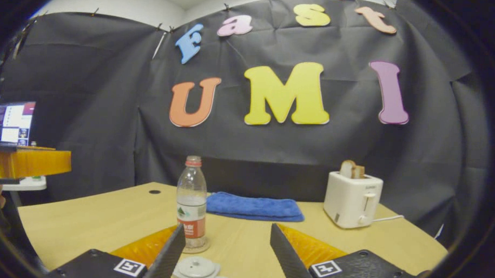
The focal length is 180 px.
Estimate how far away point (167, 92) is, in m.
0.956
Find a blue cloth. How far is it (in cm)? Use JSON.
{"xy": [227, 204], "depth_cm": 63.5}
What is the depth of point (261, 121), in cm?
71.4
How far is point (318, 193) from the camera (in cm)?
63.9
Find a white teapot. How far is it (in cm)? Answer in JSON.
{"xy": [196, 271], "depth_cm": 19.9}
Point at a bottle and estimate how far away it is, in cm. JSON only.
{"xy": [191, 191], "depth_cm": 33.5}
